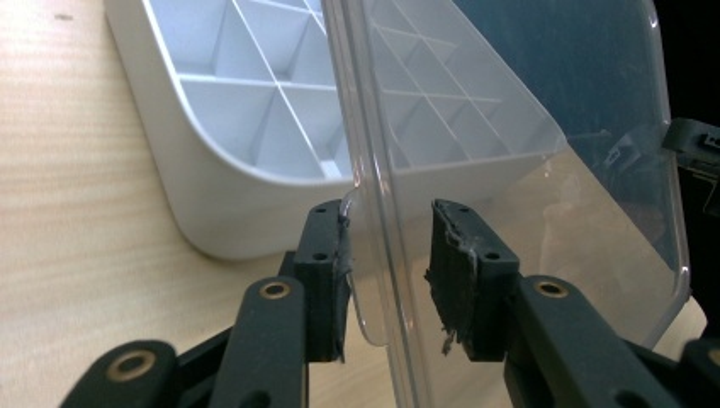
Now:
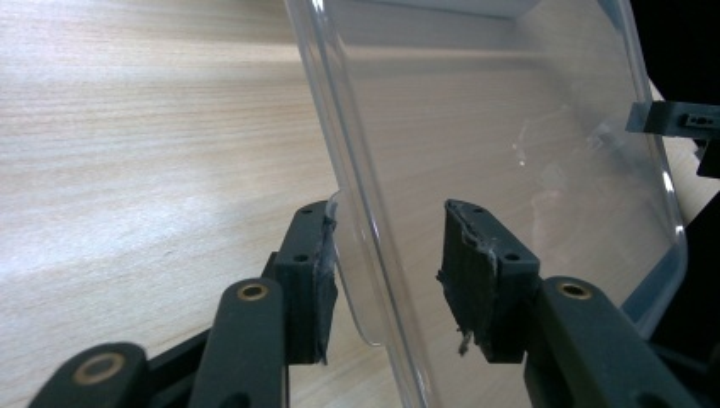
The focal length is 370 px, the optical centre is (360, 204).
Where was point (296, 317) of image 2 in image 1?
on the gripper
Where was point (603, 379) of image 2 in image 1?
on the gripper
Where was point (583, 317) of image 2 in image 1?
on the gripper
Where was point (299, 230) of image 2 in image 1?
on the gripper
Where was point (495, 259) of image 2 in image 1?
on the gripper
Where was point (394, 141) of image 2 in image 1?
[379, 383]
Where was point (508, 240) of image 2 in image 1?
on the gripper
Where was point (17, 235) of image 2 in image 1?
out of view
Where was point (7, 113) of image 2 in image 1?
out of view
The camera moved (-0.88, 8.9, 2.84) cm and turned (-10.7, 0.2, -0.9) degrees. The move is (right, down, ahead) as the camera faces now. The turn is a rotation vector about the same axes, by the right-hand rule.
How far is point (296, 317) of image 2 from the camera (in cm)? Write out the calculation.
Same point in image 1: it moves with the camera, so can't triangulate
Estimated depth ≈ 7.4 cm
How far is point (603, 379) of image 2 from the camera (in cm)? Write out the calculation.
Same point in image 1: it moves with the camera, so can't triangulate
Estimated depth ≈ 5.0 cm
